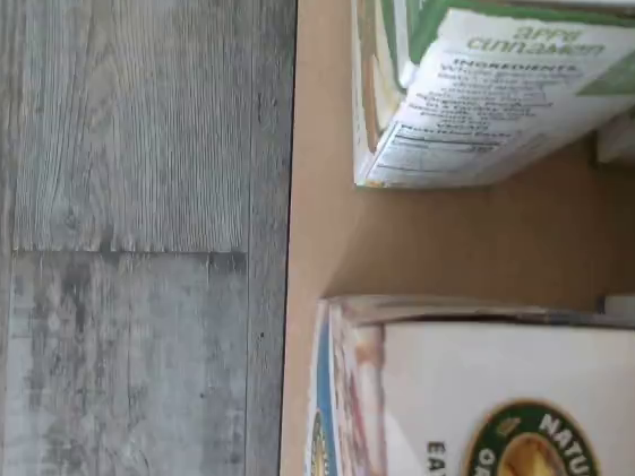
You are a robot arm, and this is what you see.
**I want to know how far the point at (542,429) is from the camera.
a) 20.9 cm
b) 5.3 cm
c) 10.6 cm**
c

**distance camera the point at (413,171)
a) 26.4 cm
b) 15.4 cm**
a

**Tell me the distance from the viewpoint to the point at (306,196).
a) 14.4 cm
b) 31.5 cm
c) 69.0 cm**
b

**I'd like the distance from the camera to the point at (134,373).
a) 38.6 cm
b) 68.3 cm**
a

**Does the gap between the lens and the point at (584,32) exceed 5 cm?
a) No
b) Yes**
b

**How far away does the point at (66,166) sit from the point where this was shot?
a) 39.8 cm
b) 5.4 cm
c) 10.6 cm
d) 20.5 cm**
a

